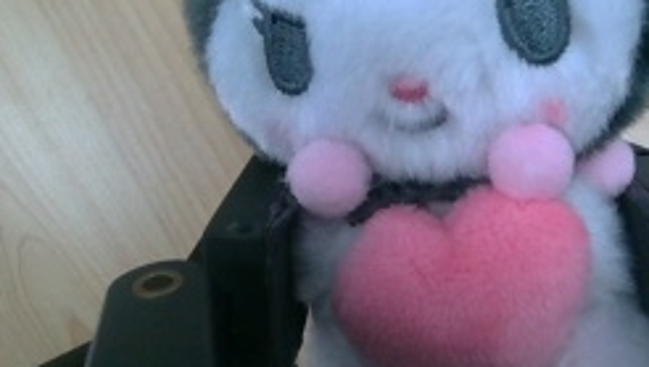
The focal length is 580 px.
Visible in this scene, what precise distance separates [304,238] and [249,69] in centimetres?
2.5

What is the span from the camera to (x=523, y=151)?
6.8 centimetres

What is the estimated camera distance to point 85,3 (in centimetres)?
26.9

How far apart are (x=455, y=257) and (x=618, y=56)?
0.032 m

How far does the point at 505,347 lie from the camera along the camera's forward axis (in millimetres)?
67

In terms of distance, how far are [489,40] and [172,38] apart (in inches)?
8.61

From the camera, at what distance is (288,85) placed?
7.6 centimetres

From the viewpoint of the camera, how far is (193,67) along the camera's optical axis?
0.852 feet

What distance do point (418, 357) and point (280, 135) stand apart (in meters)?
0.034

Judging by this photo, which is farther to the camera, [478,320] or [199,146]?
[199,146]

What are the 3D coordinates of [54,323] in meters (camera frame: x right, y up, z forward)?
(-0.117, -0.061, 0.273)

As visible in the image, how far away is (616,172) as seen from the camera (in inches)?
3.19

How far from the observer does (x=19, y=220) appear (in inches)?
10.84

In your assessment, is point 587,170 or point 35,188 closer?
point 587,170

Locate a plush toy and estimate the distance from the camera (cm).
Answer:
(436, 133), 7.2 cm

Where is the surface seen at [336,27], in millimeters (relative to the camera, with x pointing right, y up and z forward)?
(2, 19, 70)

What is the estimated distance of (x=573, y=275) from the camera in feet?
0.224

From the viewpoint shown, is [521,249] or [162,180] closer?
[521,249]
